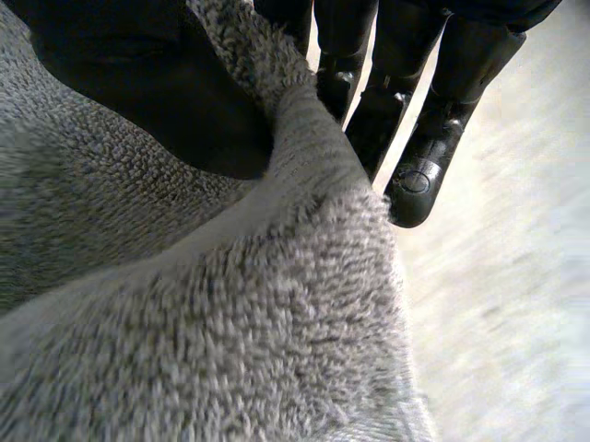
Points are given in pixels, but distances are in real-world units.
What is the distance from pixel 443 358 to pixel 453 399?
0.055 meters

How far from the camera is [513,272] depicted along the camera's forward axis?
0.615 metres

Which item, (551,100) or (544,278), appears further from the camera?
(551,100)

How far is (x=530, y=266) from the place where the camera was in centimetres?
62.6

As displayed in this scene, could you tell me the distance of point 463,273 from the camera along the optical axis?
59.6 centimetres

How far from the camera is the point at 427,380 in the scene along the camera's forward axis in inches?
20.29

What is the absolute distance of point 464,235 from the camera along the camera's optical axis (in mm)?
626

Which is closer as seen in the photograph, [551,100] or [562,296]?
[562,296]

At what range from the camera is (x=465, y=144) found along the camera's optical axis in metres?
0.720

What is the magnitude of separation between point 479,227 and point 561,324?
20.0cm

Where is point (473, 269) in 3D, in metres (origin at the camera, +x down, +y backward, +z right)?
(0.086, -0.602, 0.302)

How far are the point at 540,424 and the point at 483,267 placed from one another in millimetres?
236

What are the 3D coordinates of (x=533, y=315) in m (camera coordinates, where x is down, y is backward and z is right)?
(0.160, -0.589, 0.396)

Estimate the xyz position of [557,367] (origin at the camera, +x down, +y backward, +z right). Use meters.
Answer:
(0.235, -0.562, 0.415)

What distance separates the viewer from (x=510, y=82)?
81.8 cm

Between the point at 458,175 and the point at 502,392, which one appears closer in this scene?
the point at 502,392

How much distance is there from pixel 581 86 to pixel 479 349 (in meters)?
0.727

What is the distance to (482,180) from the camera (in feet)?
2.247

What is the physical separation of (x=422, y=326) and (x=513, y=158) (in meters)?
0.415

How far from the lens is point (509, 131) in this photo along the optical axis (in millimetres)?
753

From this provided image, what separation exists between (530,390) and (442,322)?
162 mm
